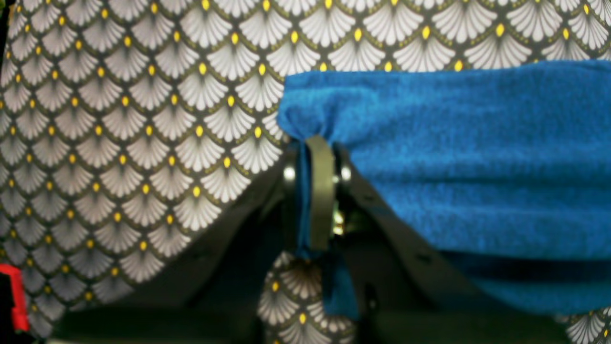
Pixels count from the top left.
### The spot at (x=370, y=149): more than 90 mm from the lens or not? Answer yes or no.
Yes

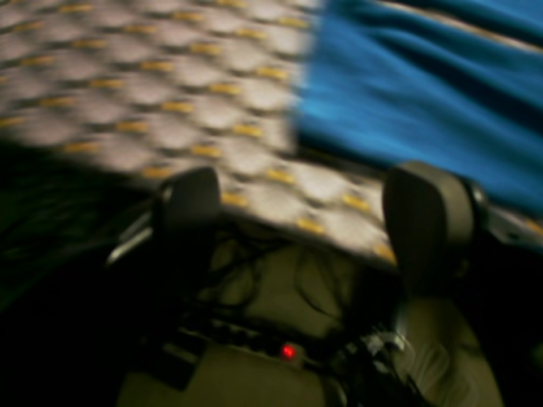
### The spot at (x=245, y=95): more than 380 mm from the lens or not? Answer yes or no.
No

